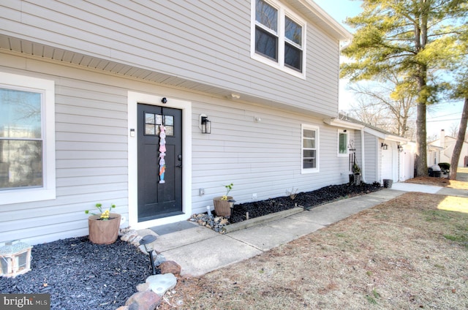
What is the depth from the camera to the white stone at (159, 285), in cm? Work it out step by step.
Opposite edges: (145, 282), (177, 282)
Actual size parallel to the image plane ≈ 32.7 cm
Size in the image = 177 - 145 = 32 px
Focal length ≈ 240 px
Depth = focal length · actual size / size in the image = 240 · 32.7 / 32 = 245.3 cm
